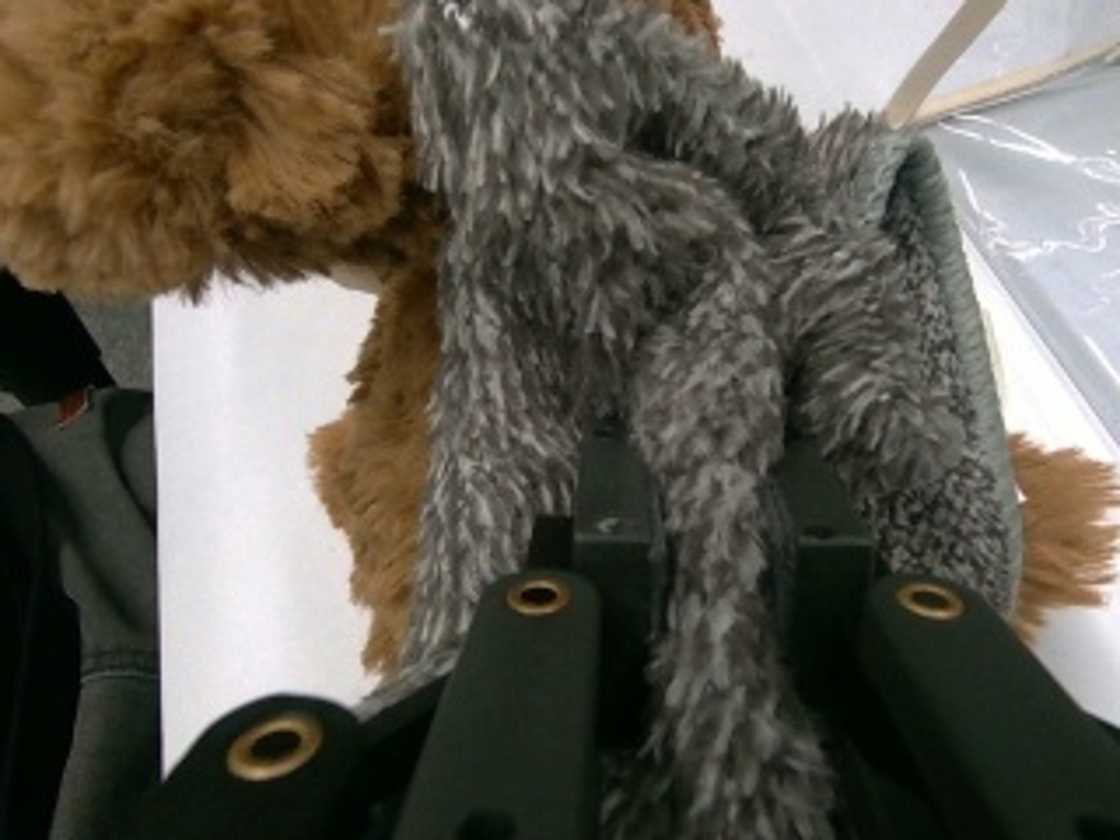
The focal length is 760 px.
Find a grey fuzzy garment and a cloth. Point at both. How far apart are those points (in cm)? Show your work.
Grey fuzzy garment: at (708, 278), depth ≈ 10.1 cm
Cloth: at (12, 512), depth ≈ 32.7 cm
Gap across the image ≈ 27.9 cm
Depth gap = 32.7 − 10.1 = 22.6 cm
Straight-line distance = √(gap across the image² + depth gap²) = √(27.9² + 22.6²) = 35.9 cm
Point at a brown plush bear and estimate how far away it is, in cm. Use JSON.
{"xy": [162, 141], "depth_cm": 9.1}
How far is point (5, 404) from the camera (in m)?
1.061
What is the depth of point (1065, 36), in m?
0.317
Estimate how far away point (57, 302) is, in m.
0.461
